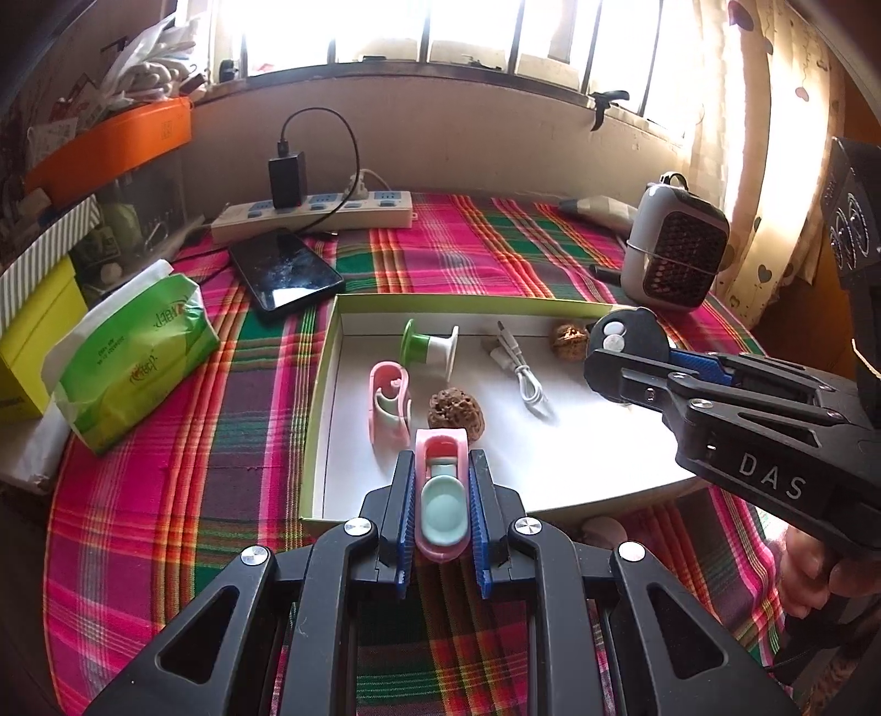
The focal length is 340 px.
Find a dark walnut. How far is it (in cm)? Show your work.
Location: (451, 408)
Opposite edges: (429, 403), (484, 422)
Apparent size = sqrt((484 - 429)^2 + (422 - 403)^2) = 58 px
Physical size: about 2.9 cm
Distance from the camera = focal length * physical size / apparent size = 340 * 2.9 / 58 = 17.0 cm
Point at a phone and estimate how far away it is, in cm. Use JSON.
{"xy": [286, 277], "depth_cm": 26.6}
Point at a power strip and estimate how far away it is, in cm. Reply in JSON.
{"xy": [384, 210], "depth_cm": 35.2}
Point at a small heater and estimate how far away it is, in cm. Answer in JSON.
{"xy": [677, 242], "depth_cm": 25.3}
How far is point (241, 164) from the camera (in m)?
0.386
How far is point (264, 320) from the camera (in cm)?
24.0
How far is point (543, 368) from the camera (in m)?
0.228
